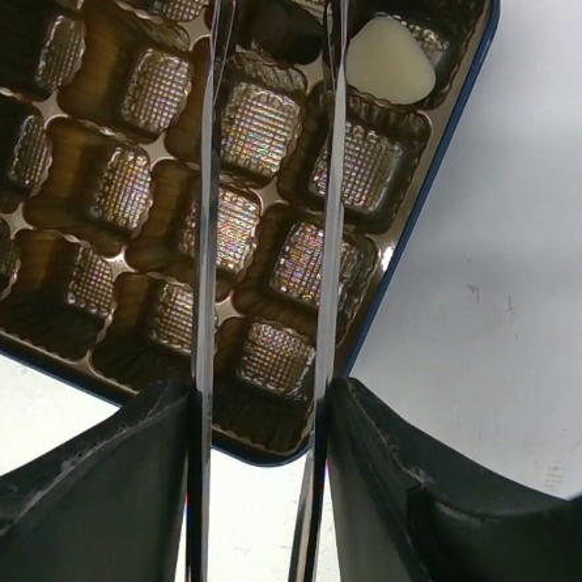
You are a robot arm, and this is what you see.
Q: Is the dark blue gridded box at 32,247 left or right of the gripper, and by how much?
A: I'd say 9.2 cm left.
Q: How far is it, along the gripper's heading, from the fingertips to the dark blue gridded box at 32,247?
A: About 8.4 cm, forward only.
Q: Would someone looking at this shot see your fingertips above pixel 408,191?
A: No.
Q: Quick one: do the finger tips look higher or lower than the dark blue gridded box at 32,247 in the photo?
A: In the photo, the finger tips appear lower than the dark blue gridded box at 32,247.
